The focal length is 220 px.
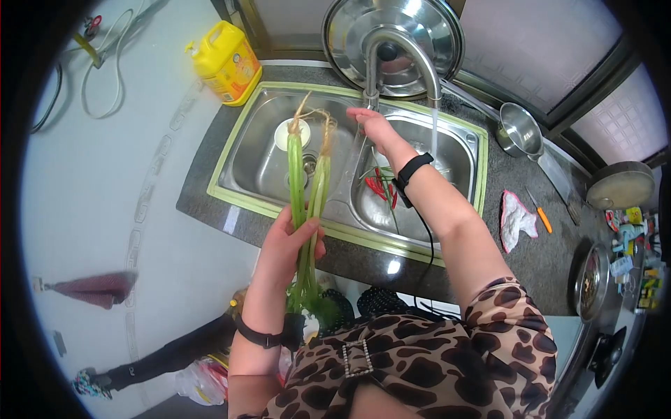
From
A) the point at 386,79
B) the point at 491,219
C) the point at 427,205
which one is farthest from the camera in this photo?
the point at 386,79

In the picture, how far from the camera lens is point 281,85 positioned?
1.963 ft

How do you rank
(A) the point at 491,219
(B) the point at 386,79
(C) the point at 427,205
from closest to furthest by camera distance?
(C) the point at 427,205 → (A) the point at 491,219 → (B) the point at 386,79

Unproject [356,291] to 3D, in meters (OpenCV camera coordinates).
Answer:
(0.038, 0.446, 1.153)

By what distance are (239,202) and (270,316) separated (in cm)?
37.6

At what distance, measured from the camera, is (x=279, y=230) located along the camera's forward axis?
29.4cm

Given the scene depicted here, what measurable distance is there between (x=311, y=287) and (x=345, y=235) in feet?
0.575

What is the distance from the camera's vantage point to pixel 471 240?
256 mm

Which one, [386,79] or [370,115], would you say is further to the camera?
[386,79]

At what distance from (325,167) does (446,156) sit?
1.625ft

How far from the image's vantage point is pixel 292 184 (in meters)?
0.286

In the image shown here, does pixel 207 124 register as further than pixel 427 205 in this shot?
Yes

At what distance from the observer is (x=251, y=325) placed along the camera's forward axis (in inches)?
10.24

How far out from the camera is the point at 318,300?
0.394 m

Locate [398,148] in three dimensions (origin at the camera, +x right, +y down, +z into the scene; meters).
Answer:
(0.089, -0.116, 0.370)

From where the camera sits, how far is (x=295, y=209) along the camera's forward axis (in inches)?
11.74

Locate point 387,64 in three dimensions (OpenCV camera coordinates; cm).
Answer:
(10.0, -39.0, 46.2)

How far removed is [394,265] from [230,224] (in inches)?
17.58

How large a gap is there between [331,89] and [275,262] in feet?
1.793

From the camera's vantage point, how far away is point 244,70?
0.507 metres

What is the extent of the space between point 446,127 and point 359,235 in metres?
0.385

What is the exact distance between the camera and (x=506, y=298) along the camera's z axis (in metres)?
0.176

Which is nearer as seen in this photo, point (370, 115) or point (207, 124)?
point (370, 115)
